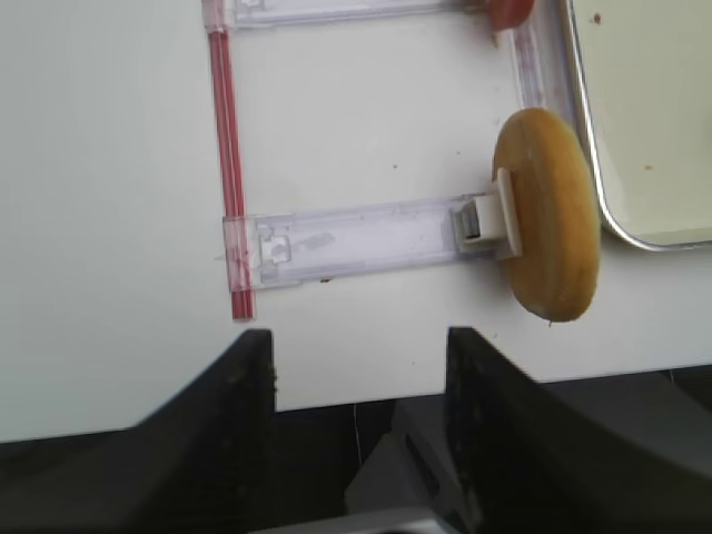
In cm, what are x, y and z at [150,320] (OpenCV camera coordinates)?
(-10.5, 4.1, 28.0)

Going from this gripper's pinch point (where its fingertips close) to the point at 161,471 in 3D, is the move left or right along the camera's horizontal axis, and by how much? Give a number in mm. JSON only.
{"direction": "left", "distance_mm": 24}

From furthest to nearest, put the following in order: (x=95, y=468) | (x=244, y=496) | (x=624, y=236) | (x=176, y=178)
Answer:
1. (x=176, y=178)
2. (x=624, y=236)
3. (x=244, y=496)
4. (x=95, y=468)

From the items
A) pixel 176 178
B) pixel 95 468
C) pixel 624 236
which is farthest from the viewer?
pixel 176 178

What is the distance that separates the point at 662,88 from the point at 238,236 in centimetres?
24.4

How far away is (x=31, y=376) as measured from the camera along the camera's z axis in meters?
0.28

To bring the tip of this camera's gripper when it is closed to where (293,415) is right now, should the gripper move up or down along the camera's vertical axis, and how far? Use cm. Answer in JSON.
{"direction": "down", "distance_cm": 6.1}

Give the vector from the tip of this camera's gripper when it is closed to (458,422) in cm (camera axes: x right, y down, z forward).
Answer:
(1.9, 0.8, -1.4)

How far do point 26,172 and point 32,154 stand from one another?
10 mm

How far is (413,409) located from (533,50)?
20.6 cm

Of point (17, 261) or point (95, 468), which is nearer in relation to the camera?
point (95, 468)

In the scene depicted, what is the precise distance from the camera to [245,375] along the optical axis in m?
0.09

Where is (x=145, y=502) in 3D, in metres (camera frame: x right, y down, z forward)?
(-0.022, 0.027, 0.057)

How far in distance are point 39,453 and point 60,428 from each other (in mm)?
15

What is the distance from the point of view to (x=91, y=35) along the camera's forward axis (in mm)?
295

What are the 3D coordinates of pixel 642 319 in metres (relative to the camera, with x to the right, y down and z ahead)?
(0.149, 0.041, 0.288)

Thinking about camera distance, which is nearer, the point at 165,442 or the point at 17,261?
the point at 165,442

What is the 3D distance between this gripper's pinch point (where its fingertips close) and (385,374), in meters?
0.17

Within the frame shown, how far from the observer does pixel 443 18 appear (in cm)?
30.3

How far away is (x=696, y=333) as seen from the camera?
0.944 feet

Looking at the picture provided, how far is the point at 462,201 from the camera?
292mm

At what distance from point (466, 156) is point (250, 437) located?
0.23 meters

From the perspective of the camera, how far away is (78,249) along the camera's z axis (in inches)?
11.13

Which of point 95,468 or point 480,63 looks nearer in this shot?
point 95,468

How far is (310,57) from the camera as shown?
0.30m

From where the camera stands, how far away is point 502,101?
29.9cm

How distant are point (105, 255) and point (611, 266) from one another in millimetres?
265
